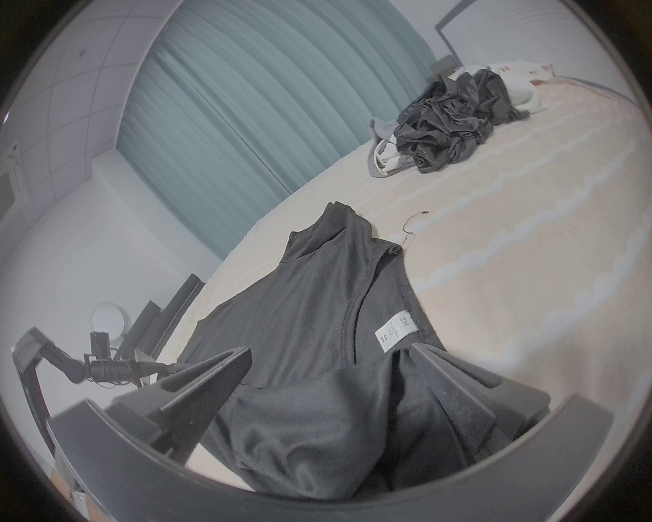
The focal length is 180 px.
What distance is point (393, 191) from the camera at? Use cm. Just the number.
28.2

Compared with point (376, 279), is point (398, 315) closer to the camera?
yep

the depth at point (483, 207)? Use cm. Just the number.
13.9

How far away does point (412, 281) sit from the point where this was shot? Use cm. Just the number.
14.6

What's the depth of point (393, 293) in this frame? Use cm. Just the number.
15.0

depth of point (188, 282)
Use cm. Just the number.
192.9

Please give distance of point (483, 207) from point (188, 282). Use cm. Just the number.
267.7

